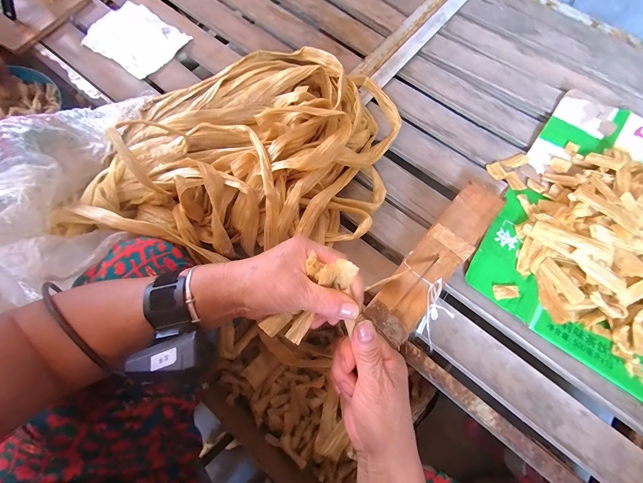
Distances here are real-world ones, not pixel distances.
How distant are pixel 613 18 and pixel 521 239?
61.4cm

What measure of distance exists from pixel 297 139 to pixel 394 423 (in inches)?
13.57

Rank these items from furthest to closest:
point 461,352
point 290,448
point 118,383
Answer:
point 290,448
point 461,352
point 118,383

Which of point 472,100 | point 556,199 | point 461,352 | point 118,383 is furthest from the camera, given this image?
point 472,100

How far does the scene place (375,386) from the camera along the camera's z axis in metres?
0.225

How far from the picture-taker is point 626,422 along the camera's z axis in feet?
1.040

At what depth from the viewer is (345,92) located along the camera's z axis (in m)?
0.439

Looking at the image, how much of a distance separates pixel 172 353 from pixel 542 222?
46.6 centimetres

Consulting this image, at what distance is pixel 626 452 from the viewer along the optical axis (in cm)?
31.2

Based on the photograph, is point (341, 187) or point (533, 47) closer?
point (341, 187)

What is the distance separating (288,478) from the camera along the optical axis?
439mm

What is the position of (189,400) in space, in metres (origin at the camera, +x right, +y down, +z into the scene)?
(-0.185, 0.223, 0.382)

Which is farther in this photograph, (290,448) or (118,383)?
(290,448)

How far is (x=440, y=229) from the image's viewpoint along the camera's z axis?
27.3 cm

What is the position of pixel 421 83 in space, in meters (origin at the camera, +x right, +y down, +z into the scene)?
(0.182, -0.288, 0.498)

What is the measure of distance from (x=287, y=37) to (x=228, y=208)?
0.377 meters

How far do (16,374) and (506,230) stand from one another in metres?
0.560

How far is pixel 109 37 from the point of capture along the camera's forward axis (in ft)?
1.560

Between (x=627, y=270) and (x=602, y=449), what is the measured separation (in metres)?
0.213

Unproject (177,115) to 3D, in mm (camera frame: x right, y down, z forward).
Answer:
(-223, -194, 421)

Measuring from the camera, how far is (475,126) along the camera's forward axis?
47.5 centimetres

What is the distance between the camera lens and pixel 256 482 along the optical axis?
57.2 cm

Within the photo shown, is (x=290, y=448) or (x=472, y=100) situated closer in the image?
(x=290, y=448)
